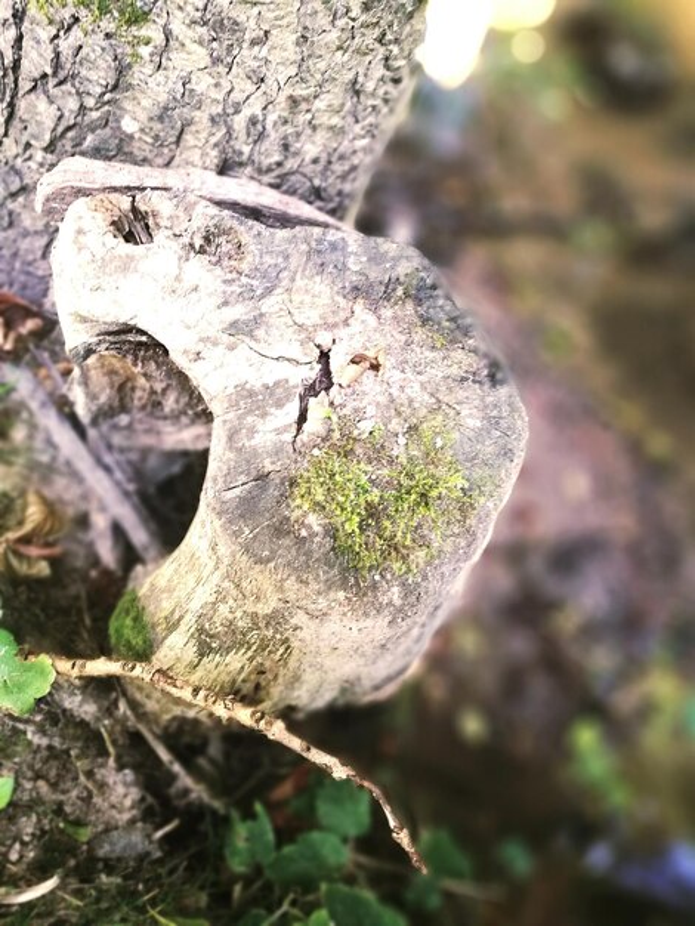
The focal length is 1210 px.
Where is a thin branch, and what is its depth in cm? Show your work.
Position in the image: (243, 718)
Endpoints: (53, 656), (426, 869)
Size in pixels = √((426 - 53)² + (869 - 656)²) = 430 px
Real size ≈ 16.0 cm
Depth = focal length × real size / size in pixels = 1210 × 16.0 / 430 = 45.0 cm
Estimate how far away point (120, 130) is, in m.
0.47
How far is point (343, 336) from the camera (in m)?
0.44
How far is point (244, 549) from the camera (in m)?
0.42
